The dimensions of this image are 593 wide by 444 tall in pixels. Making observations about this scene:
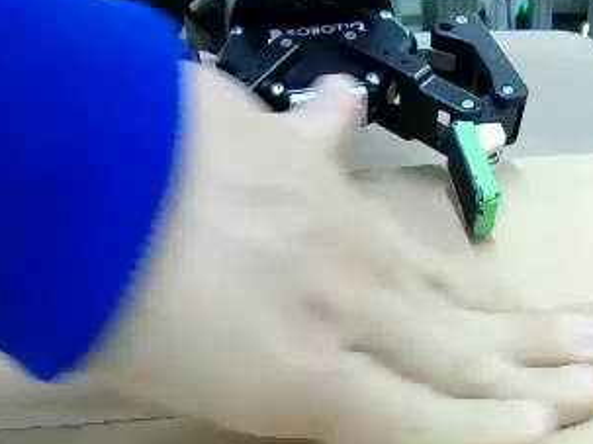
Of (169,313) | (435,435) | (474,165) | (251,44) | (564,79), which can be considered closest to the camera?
(169,313)

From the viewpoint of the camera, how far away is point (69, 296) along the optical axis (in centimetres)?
12.5

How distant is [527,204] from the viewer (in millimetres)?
258

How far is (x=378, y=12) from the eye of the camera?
29.2 centimetres

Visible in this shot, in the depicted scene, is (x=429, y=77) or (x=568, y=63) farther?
(x=568, y=63)

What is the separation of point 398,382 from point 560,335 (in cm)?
6.0

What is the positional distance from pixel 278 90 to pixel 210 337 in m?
0.155

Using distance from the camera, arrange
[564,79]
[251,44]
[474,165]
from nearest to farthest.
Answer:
[474,165] → [251,44] → [564,79]

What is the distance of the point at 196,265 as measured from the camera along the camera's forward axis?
13.3 centimetres

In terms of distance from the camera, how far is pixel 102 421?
193 millimetres

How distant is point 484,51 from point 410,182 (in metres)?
0.061

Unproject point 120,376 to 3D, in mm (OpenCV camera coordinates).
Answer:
(-35, 30, 134)

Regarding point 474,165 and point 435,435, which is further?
point 474,165

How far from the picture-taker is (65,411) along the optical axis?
7.79 inches

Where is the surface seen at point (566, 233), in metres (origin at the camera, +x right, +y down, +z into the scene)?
(0.096, 0.002, 0.242)

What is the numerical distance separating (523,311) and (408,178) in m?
0.087

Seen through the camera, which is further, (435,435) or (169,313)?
(435,435)

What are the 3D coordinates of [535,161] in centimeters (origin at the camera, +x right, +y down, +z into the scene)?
(9.8, -2.7, 28.3)

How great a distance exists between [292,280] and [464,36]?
175 mm

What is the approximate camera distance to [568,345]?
188mm

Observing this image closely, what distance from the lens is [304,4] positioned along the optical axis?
283 millimetres

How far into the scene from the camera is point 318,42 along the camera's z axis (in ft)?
0.932

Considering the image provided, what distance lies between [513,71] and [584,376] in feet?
0.433
